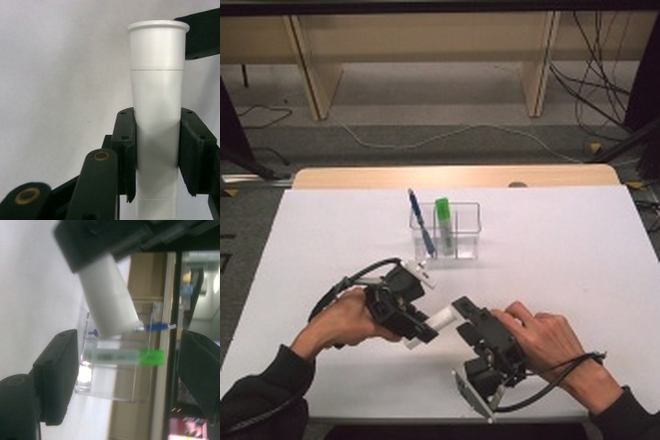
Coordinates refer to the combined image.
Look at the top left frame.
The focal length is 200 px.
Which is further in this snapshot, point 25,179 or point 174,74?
point 25,179

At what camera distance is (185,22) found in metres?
0.11

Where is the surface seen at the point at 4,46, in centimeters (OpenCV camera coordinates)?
(-9.0, -5.5, 18.6)

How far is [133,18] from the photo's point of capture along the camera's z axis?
0.20 metres

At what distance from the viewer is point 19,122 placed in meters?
0.17

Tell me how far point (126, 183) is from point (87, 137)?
0.10m

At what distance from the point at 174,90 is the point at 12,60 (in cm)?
15.9

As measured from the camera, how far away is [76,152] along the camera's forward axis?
173 millimetres

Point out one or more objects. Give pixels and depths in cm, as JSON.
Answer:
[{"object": "white plastic tube", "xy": [157, 114], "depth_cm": 7.2}]

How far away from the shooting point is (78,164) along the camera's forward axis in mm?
172

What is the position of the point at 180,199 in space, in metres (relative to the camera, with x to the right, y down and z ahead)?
(0.063, 0.081, 0.172)

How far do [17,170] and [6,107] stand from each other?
0.05m

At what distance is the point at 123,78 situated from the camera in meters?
0.19

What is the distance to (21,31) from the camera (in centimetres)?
19.0

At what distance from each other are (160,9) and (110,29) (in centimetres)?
6.1

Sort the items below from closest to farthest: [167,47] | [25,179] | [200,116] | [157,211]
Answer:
[167,47] → [157,211] → [25,179] → [200,116]

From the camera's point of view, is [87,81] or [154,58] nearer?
[154,58]

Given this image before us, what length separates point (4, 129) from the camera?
17.3cm
